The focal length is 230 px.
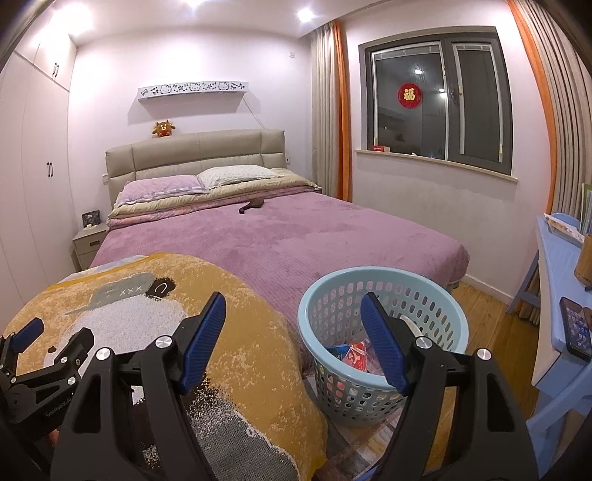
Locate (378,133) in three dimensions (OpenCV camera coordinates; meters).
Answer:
(0.846, -1.090, 2.032)

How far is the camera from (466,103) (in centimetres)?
117.5

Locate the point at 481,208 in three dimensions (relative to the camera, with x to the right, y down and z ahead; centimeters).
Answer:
(137.3, -24.0, 125.3)

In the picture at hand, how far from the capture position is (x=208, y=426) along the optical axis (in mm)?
141

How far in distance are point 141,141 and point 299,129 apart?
1.811m

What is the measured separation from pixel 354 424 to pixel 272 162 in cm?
237.5

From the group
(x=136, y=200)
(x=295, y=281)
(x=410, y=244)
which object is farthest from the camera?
(x=136, y=200)

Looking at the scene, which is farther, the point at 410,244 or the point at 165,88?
the point at 165,88

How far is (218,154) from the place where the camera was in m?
2.032

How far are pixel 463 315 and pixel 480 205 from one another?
5.017 ft

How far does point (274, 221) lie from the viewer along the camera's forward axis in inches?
48.53

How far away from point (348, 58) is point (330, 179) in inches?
57.24

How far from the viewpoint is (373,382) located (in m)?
0.197

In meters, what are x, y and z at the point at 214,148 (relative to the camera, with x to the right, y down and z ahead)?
(-0.788, -0.890, 1.994)

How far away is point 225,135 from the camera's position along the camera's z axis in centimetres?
203.5

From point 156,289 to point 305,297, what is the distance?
24.3 cm

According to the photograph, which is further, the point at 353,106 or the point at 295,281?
the point at 353,106

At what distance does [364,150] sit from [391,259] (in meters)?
1.663

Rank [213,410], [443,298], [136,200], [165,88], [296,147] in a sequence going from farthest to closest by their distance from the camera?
[296,147]
[165,88]
[136,200]
[443,298]
[213,410]

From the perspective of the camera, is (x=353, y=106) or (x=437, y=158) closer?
(x=437, y=158)

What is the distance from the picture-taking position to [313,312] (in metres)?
0.347

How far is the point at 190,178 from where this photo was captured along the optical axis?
158.2cm

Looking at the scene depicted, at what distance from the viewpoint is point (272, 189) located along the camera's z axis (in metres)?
1.815
